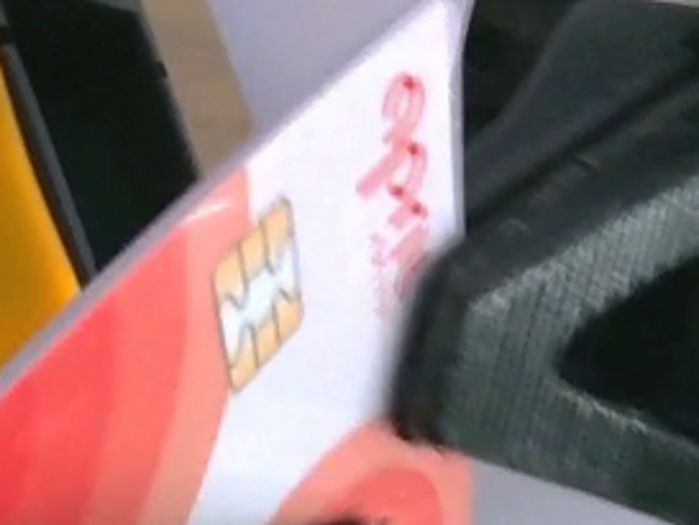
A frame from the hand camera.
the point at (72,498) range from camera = 0.06 m.
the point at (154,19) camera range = 0.63 m.
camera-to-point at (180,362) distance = 0.06 m.
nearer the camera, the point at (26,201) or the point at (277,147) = The point at (277,147).
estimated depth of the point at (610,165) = 0.10 m.
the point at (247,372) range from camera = 0.07 m.
